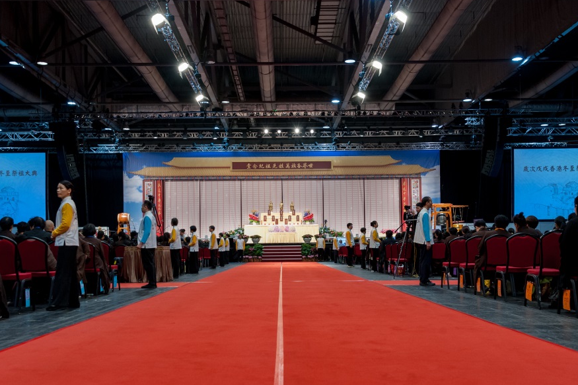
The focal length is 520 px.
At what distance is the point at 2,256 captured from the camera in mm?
5614

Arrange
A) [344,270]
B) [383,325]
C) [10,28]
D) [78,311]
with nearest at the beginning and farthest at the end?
[383,325] → [78,311] → [10,28] → [344,270]

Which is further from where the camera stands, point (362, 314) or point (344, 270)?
point (344, 270)

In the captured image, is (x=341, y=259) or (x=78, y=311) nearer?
(x=78, y=311)

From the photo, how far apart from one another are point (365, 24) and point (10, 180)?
13.8m

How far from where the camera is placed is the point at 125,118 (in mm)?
17340

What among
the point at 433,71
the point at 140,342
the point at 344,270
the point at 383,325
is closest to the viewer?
the point at 140,342

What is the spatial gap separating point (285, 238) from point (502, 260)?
17.5m

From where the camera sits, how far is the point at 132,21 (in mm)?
12627

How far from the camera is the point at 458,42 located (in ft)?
47.6

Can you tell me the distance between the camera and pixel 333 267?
15836 millimetres

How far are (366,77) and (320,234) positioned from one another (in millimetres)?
11832

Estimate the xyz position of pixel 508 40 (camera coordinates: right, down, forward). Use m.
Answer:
(4.89, -3.39, 11.74)

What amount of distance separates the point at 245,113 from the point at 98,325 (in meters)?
13.1

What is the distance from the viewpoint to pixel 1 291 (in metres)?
4.92

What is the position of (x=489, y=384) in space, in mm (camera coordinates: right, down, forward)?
(892, 853, 2341)

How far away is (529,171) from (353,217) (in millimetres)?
8881

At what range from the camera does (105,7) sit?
9.43 m

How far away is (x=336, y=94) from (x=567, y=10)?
7.22m

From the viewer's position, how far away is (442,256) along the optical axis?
33.6 ft

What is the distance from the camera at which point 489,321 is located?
4.37 meters

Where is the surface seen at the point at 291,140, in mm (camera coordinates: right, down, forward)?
(114, -2298, 23209)

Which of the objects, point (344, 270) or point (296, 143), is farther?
point (296, 143)
